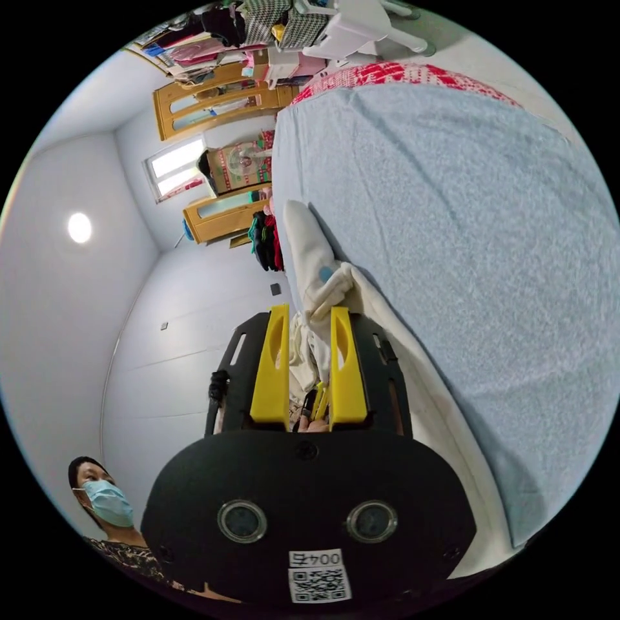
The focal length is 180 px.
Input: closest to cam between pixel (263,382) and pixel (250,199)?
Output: pixel (263,382)
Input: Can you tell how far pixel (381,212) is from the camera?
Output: 10 centimetres
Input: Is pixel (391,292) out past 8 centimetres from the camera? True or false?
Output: true
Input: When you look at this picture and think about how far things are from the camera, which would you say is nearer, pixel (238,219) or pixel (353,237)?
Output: pixel (353,237)
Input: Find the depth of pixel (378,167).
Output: 9 centimetres
